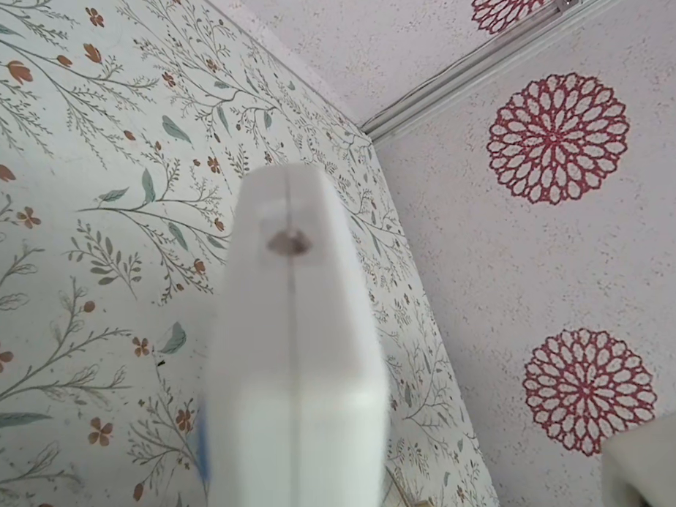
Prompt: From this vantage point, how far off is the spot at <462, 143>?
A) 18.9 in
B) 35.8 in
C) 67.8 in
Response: B)

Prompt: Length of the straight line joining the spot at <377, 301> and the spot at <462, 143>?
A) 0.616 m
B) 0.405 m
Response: B)

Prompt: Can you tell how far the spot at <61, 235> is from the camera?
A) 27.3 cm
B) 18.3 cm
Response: A)

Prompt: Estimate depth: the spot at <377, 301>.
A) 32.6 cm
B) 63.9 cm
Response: B)

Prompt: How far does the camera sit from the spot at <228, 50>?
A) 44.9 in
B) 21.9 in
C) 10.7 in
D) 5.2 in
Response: B)

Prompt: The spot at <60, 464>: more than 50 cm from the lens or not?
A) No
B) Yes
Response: A)

